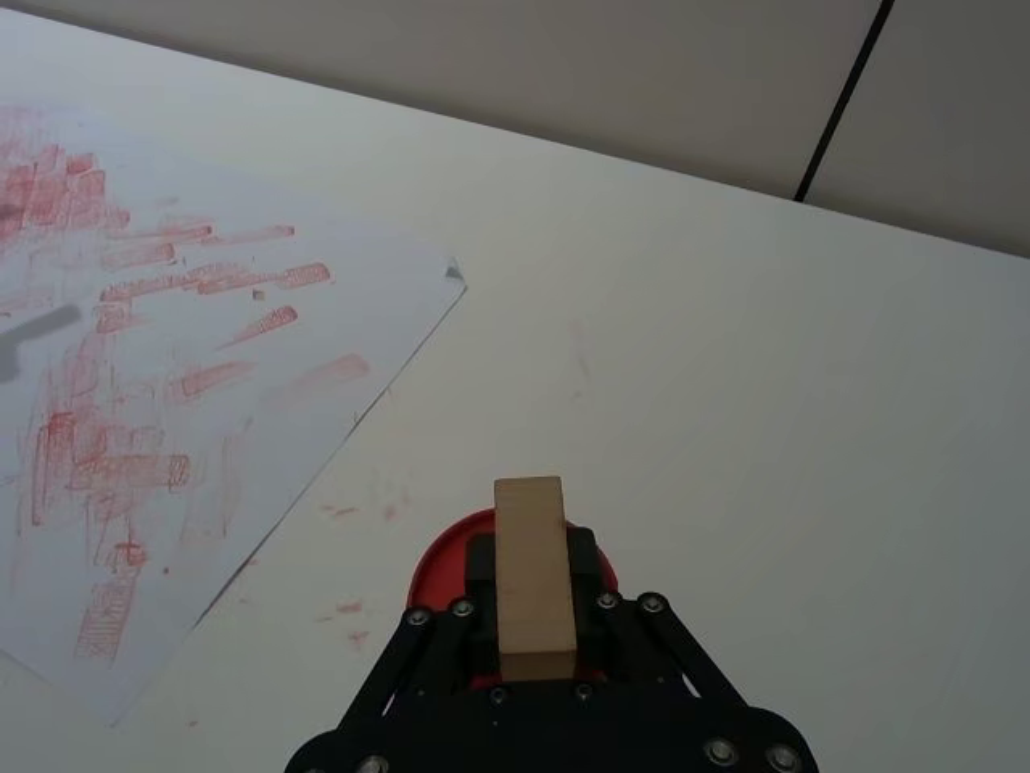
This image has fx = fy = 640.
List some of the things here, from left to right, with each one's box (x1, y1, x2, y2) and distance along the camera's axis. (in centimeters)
- white paper sheet: [0, 105, 464, 721]; 26.0 cm
- red round dish: [407, 509, 618, 610]; 19.5 cm

